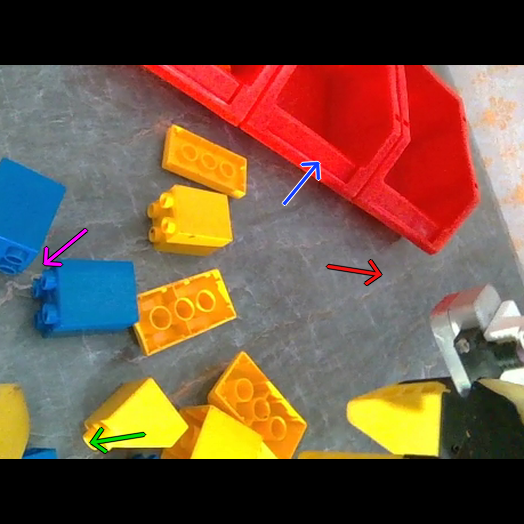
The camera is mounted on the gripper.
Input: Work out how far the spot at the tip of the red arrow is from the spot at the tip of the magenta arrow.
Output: 11.7 inches
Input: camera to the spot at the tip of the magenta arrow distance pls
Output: 9.1 inches
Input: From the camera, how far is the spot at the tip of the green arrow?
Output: 8.2 inches
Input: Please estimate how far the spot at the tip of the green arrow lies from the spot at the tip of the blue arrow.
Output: 9.9 inches
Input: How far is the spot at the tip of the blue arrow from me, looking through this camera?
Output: 14.1 inches
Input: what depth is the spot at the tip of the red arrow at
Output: 16.8 inches
